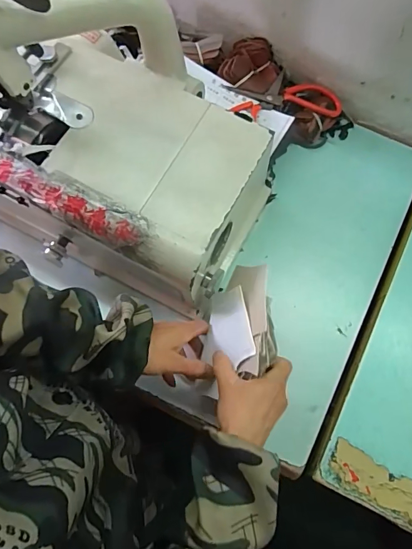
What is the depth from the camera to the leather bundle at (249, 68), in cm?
61.0
